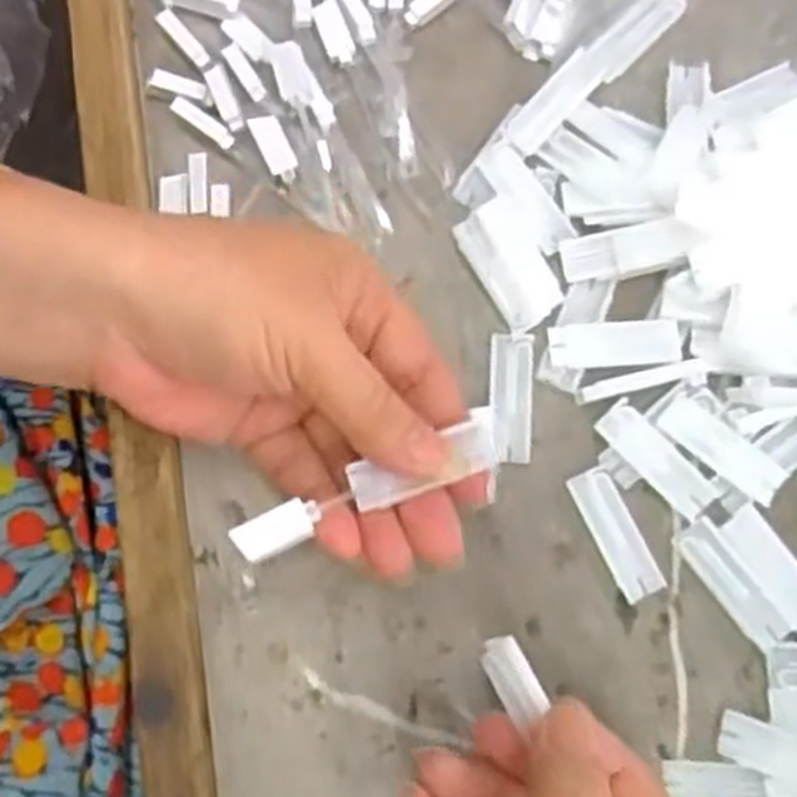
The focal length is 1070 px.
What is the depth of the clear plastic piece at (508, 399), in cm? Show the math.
Endpoints: (512, 334), (509, 464)
Real size: about 4.3 cm
Size in pixels = sqrt((512 - 509)^2 + (464 - 334)^2) = 130 px
Distance from the camera = focal length * real size / size in pixels = 1070 * 4.3 / 130 = 35.4 cm
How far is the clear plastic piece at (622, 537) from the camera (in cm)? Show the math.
Endpoints: (584, 472), (647, 598)
Real size: about 4.5 cm
Size in pixels = sqrt((647 - 584)^2 + (598 - 472)^2) = 141 px
Distance from the camera = focal length * real size / size in pixels = 1070 * 4.5 / 141 = 34.1 cm
